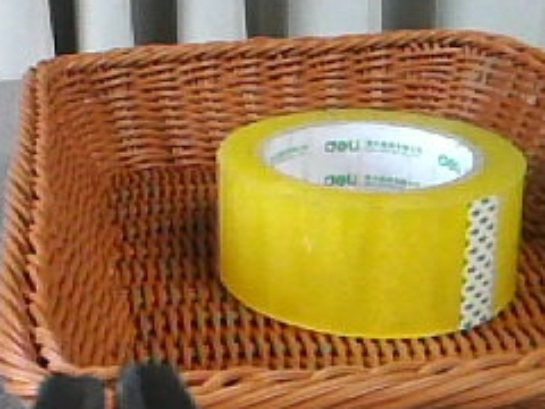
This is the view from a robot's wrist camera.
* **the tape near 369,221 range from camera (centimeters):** 37.3
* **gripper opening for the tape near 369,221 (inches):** 4.2
